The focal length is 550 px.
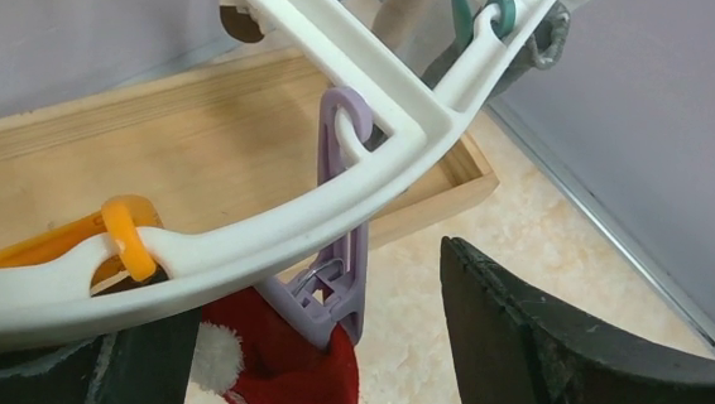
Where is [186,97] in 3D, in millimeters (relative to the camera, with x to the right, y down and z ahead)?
(-184, -112, 570)

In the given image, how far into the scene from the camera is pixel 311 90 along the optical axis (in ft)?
2.11

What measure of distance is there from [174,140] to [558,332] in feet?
1.77

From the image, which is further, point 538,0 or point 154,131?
point 154,131

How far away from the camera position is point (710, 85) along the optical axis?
22.42 inches

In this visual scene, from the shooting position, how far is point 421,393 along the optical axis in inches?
20.94

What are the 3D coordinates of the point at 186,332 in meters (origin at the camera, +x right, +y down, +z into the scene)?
(-0.040, 0.030, 0.125)

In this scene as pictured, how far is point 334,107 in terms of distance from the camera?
0.349 feet

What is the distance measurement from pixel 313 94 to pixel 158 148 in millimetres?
191

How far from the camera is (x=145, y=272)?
8.3 cm

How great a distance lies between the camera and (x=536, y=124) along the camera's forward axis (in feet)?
2.46

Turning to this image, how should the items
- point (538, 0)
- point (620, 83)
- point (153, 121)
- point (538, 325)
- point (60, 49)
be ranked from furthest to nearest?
point (620, 83) → point (153, 121) → point (60, 49) → point (538, 0) → point (538, 325)

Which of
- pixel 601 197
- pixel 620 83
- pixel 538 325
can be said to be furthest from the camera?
pixel 601 197

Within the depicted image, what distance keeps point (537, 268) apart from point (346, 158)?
559 millimetres

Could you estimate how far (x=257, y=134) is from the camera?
598 mm

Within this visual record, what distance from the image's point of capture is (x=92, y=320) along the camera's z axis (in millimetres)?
76

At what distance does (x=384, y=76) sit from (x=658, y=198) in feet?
2.23

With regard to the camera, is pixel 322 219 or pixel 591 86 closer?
pixel 322 219

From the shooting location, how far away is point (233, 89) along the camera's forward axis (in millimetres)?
596

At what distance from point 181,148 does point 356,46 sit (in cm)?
50.1

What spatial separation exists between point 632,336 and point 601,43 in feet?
2.05

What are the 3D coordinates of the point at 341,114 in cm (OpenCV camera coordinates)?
(-0.3, -1.7, 10.5)

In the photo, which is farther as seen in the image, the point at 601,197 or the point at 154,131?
the point at 601,197
